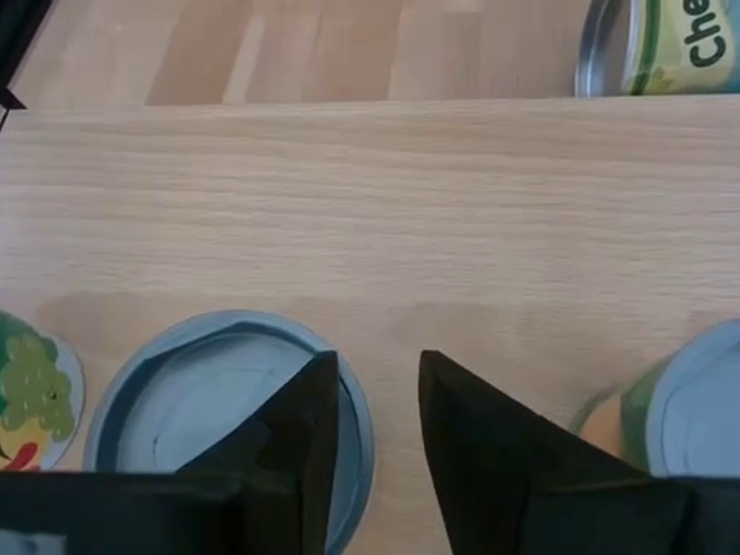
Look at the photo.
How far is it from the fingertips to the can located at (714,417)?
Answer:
71 millimeters
